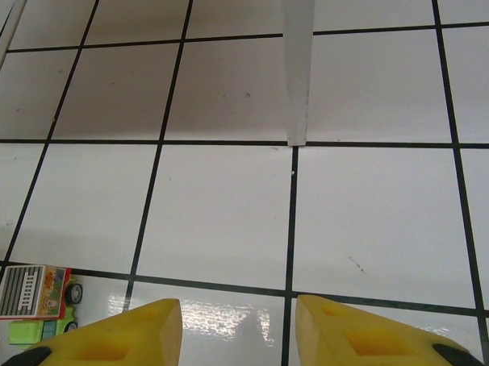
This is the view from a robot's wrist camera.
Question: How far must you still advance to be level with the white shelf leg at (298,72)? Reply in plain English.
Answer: About 9.3 centimetres along the axis.

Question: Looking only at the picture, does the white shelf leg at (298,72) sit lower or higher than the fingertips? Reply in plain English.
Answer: In the picture, the white shelf leg at (298,72) appears higher than the fingertips.

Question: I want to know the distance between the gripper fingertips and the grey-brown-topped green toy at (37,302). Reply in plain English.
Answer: About 13.6 centimetres.

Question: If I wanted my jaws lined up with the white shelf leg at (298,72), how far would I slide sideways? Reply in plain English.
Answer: About 3.0 centimetres right.

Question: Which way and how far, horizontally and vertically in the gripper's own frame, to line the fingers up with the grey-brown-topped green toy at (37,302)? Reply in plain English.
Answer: It's 10.8 centimetres left and 5.6 centimetres down in the gripper's frame.

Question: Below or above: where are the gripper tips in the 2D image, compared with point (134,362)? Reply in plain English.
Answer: In the 2D image, the gripper tips are above point (134,362).

